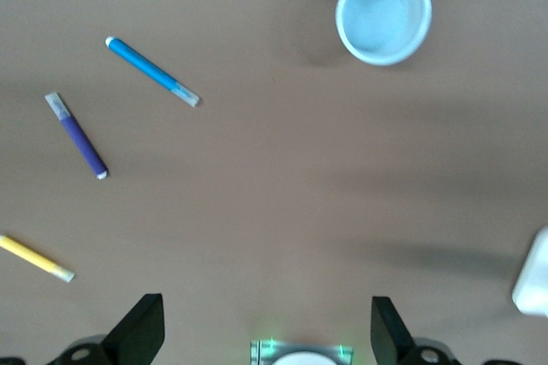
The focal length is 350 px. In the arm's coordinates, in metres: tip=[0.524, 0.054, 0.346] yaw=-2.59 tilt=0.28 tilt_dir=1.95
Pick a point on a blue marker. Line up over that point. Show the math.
Blue marker: at (116, 45)
Spot straight below the gripper: (295, 122)
Gap right in the image ≈ -0.225 m
Gap up in the image ≈ 0.104 m
Image right, in the arm's axes = (cos(yaw), sin(yaw)) = (cos(-2.59), sin(-2.59)) = (-0.852, -0.524)
Image up, in the arm's axes = (-sin(yaw), cos(yaw)) = (0.524, -0.852)
Move = gap right × image right + gap up × image up = -0.225 × (-0.852, -0.524) + 0.104 × (0.524, -0.852) = (0.246, 0.029) m
Goal = tip + move = (0.524, 0.054) + (0.246, 0.029) = (0.770, 0.083) m
Distance to move = √(0.246² + 0.029²) = 0.248 m
Lined up before moving (within 0.02 m)? 0.248 ≥ 0.02, so no
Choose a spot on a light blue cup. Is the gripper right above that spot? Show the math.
Light blue cup: at (384, 6)
Spot straight below the gripper: (295, 122)
Gap right in the image ≈ 0.109 m
Gap up in the image ≈ 0.142 m
Image right, in the arm's axes = (cos(yaw), sin(yaw)) = (cos(-2.59), sin(-2.59)) = (-0.852, -0.524)
Image up, in the arm's axes = (-sin(yaw), cos(yaw)) = (0.524, -0.852)
Move = gap right × image right + gap up × image up = 0.109 × (-0.852, -0.524) + 0.142 × (0.524, -0.852) = (-0.018, -0.178) m
Goal = tip + move = (0.524, 0.054) + (-0.018, -0.178) = (0.506, -0.124) m
Distance to move = √((-0.018)² + (-0.178)²) = 0.179 m
Lined up (within 0.02 m)? 0.179 ≥ 0.02, so no
